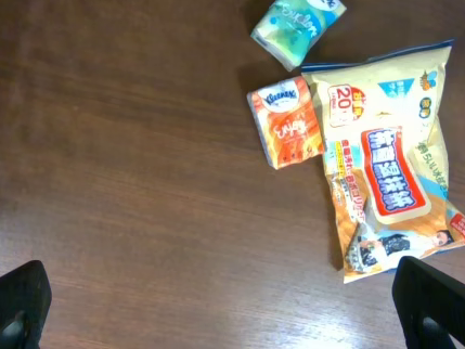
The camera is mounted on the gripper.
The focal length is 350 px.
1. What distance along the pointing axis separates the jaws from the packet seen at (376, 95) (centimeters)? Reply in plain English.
The approach-axis offset between the TCP and the packet seen at (376, 95) is 24.5 cm.
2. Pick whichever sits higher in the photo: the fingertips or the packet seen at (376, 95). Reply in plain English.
The packet seen at (376, 95) is higher in the photo.
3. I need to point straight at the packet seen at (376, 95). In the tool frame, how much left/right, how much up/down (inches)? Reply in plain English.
In the tool frame, pointing the fingers straight at the packet seen at (376, 95) calls for a shift of 5.5 in to the right and 0.9 in down.
